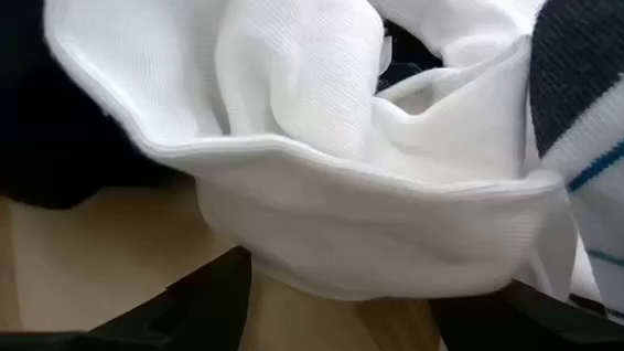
**Question:** A crop window starts centred on the image; to bring it closer to the black garment near x=36, y=145, should it slide left or right?
Options: left | right
**Answer:** left

**Question:** To move the black garment near x=36, y=145 off the picture by the shortest route, should it be slid right or left?
Options: right | left
**Answer:** left

